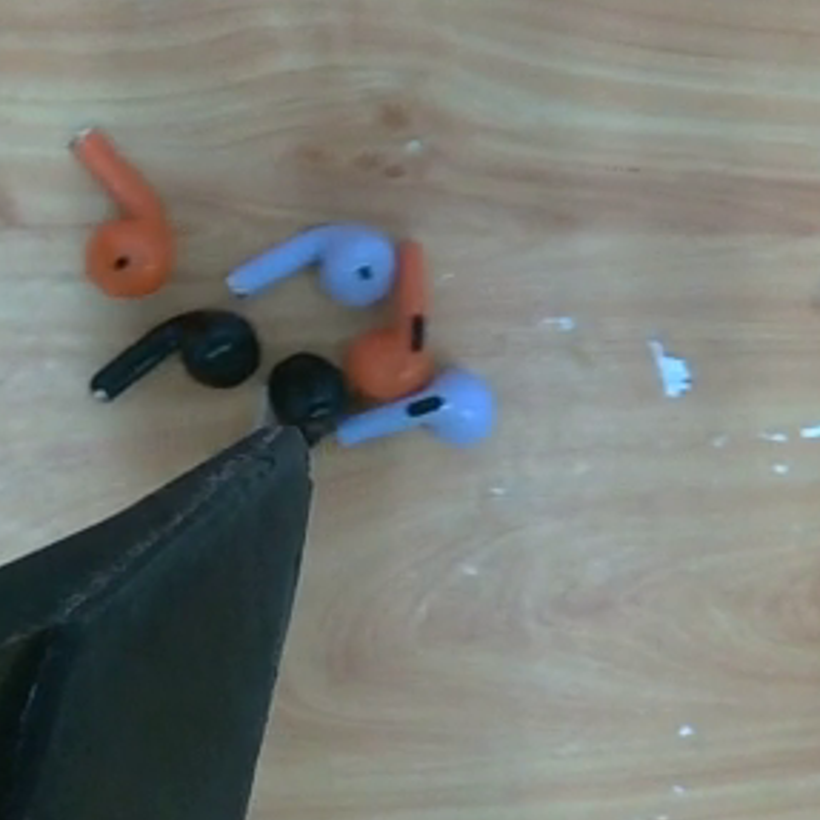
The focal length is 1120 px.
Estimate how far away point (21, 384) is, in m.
0.216
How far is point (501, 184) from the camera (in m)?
0.244
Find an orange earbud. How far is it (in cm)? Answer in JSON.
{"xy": [132, 250], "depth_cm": 21.0}
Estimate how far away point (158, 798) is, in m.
0.100
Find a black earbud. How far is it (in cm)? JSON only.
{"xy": [215, 344], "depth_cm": 21.9}
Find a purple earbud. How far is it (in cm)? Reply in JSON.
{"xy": [355, 258], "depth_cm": 22.3}
